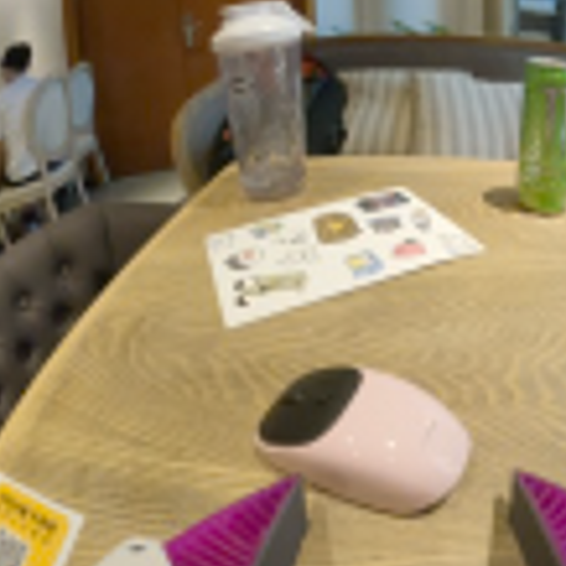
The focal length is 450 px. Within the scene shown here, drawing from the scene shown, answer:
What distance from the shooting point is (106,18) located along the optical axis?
9.096 feet

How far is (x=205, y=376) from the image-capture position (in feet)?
0.94

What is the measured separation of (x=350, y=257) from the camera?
374mm

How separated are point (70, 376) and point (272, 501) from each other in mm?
241

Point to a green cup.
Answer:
(547, 132)

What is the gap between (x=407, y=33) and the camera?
4.515 feet

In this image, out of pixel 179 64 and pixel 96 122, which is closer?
pixel 179 64

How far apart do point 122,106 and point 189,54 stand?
2.187ft

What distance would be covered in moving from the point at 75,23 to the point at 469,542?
148.37 inches

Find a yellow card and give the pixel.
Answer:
(12, 537)

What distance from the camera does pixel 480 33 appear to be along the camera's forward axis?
2277 millimetres

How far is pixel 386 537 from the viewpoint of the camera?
0.573 feet

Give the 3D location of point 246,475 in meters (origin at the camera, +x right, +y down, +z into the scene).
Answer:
(-0.023, 0.097, 0.219)

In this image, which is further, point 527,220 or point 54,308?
point 54,308

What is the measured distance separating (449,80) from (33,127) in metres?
2.10

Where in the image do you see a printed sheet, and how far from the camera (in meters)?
(340, 241), 0.398 meters

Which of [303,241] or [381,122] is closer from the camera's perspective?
[303,241]

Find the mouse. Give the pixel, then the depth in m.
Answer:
(366, 433), 0.189 m

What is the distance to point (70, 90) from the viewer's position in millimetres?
2576

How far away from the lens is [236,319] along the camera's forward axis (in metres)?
0.33

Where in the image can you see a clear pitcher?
[267, 96]

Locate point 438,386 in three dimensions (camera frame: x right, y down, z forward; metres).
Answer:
(0.087, 0.059, 0.242)
